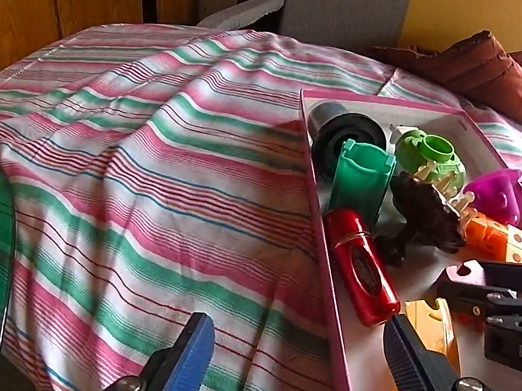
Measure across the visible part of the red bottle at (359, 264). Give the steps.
Real size ≈ 2.2 cm
Endpoints: (341, 273), (377, 257)
Apparent size = √((377 - 341)² + (273 - 257)²) = 39 px
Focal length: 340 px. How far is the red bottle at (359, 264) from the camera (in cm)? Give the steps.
Distance = focal length × real size / apparent size = 340 × 2.2 / 39 = 19.2 cm
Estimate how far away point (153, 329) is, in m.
0.17
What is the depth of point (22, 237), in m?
0.19
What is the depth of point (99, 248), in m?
0.20
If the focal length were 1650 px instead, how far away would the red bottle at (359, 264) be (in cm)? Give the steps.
Distance = focal length × real size / apparent size = 1650 × 2.2 / 39 = 93.1 cm
